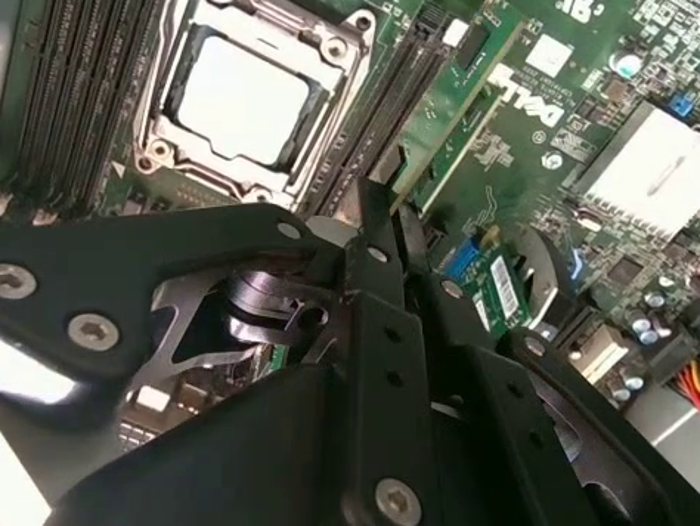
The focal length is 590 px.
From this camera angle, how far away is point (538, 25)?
0.691 ft

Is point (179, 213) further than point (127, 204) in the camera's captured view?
No

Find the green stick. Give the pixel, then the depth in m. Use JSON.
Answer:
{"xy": [451, 102], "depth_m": 0.227}

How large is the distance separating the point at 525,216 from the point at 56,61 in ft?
0.665

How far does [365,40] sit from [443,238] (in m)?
0.091

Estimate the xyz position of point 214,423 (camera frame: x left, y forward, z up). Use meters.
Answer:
(0.017, 0.074, -0.020)

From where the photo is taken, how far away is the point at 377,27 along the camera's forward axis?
0.214 meters

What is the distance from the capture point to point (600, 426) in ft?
0.353

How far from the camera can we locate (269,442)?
0.075 meters

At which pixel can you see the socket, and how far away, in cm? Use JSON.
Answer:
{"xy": [242, 87], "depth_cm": 22.1}

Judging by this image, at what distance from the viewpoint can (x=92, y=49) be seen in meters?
0.221

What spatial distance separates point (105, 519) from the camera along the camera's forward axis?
5.7 centimetres

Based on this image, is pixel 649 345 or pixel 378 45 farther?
pixel 649 345

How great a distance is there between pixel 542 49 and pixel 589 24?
18 mm

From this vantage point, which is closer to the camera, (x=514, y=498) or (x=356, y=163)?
(x=514, y=498)

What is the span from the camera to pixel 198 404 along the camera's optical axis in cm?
30.2

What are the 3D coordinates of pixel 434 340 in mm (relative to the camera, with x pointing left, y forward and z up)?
(-17, 117, -15)

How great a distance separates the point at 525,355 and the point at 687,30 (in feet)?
0.527

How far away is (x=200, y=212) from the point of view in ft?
0.357
